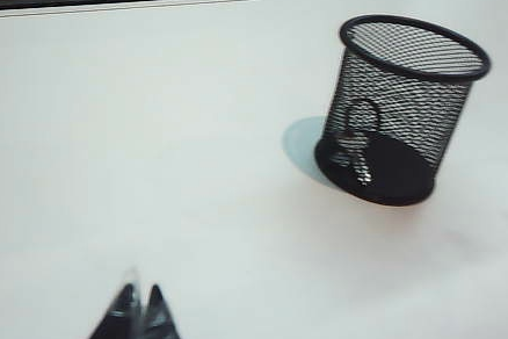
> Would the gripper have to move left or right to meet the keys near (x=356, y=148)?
right
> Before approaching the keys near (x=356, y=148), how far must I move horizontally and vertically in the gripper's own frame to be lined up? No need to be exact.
12 centimeters right, then 12 centimeters down
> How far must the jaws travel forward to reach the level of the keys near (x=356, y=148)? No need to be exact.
22 centimeters
